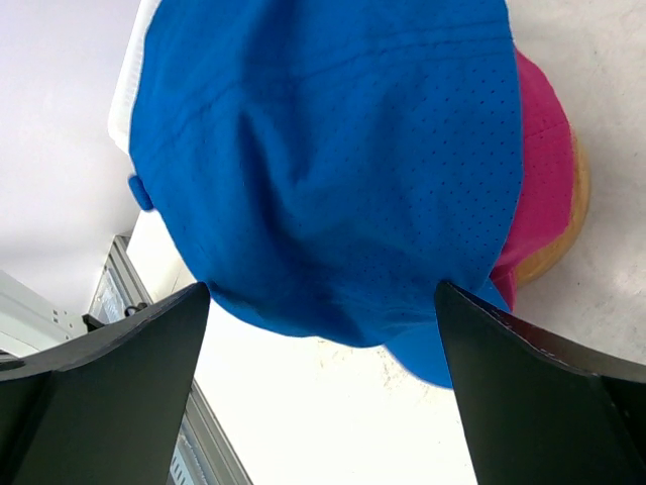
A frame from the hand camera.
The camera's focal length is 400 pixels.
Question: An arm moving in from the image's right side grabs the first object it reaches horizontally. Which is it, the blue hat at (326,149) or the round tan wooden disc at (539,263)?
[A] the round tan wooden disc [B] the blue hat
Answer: [A] the round tan wooden disc

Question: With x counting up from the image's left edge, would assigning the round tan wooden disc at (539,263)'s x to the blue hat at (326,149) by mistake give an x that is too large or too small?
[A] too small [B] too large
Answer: [B] too large

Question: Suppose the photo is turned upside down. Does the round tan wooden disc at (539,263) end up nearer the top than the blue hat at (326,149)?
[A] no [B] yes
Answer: [B] yes

